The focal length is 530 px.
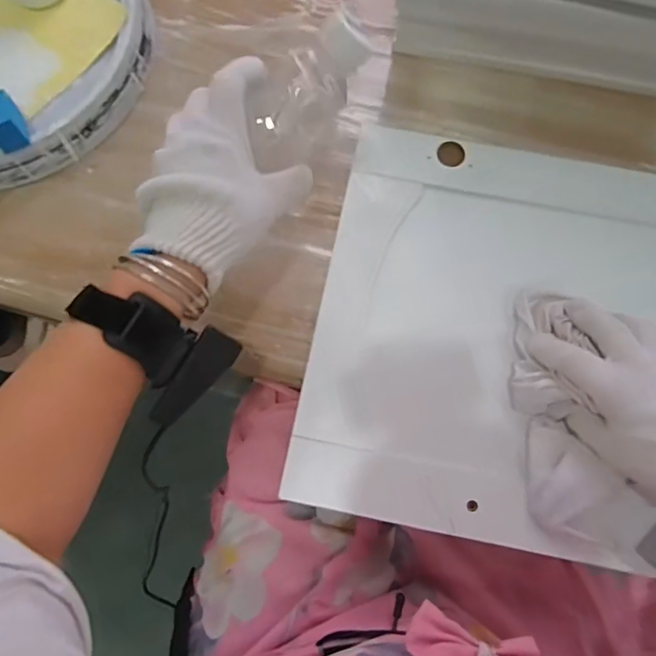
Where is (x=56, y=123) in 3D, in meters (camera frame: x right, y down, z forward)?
(-0.234, -0.176, 0.475)

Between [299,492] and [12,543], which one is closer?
[12,543]

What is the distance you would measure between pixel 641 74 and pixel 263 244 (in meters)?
0.376

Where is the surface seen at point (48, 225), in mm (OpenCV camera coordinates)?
(-252, -92, 493)

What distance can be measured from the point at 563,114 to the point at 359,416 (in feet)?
1.151

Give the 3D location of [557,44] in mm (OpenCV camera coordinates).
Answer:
(209, -255, 480)

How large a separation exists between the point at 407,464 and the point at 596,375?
0.509ft

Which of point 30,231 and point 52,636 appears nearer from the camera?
point 52,636

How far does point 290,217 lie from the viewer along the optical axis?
18.91 inches

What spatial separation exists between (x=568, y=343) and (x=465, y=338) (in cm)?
8.2

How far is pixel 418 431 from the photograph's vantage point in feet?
1.379

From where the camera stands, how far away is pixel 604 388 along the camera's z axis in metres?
0.360

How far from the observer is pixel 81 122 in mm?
479

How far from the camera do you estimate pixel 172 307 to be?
1.058 ft

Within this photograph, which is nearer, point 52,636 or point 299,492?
point 52,636

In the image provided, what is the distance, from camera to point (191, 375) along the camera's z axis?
1.125 ft

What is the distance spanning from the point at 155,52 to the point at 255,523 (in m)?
0.449

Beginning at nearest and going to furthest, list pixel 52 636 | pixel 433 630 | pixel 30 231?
pixel 52 636 < pixel 433 630 < pixel 30 231

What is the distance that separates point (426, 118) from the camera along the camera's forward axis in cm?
51.2

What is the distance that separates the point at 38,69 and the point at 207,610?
1.684 feet

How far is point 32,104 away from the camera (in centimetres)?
49.1

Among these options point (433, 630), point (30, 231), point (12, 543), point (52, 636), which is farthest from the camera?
point (30, 231)

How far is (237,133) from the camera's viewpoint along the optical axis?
0.343m
